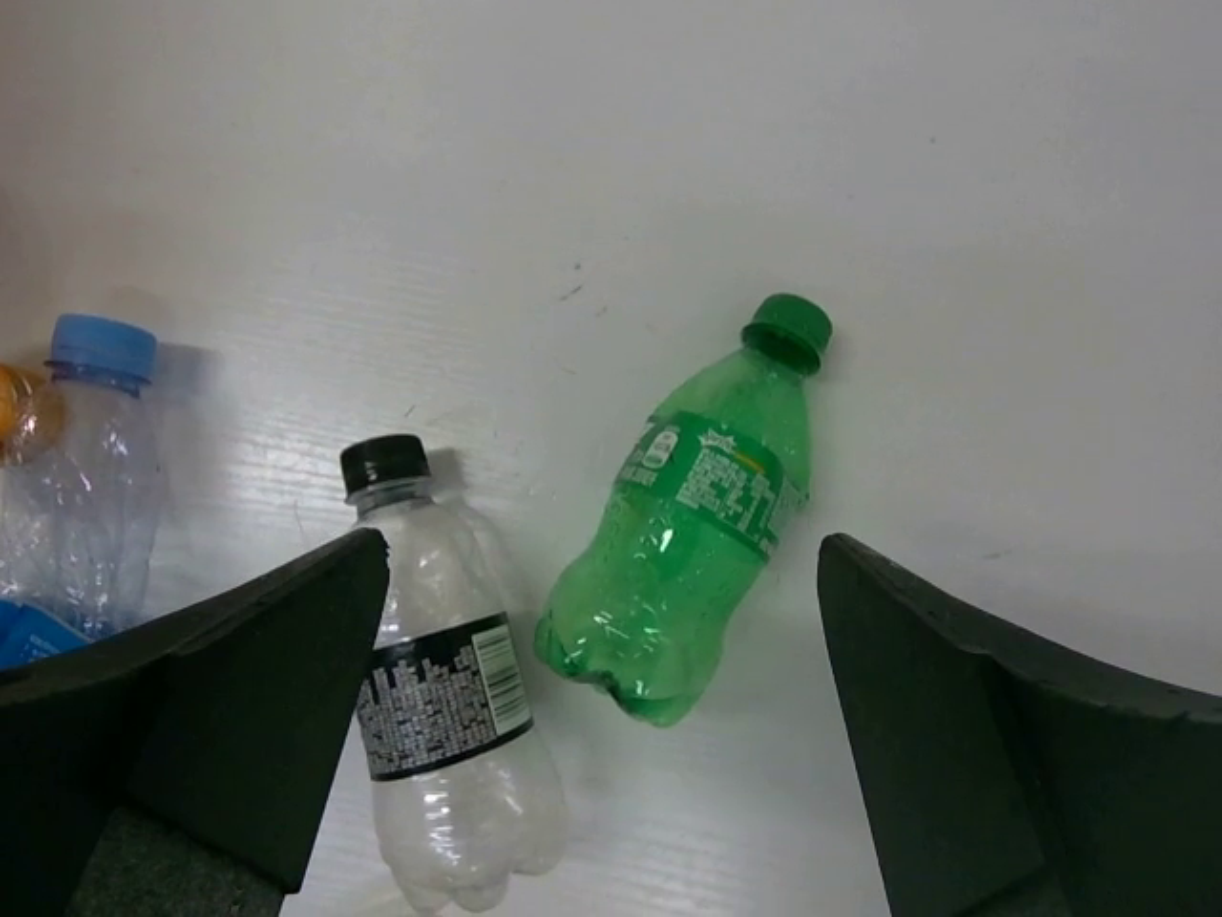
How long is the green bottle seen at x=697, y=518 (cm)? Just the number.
15.6
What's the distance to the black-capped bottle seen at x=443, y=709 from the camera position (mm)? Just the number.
233
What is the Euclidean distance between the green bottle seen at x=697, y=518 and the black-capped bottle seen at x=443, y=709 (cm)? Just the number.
9.9
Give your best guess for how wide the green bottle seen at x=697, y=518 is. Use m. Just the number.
0.058
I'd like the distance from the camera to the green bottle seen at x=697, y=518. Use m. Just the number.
0.237
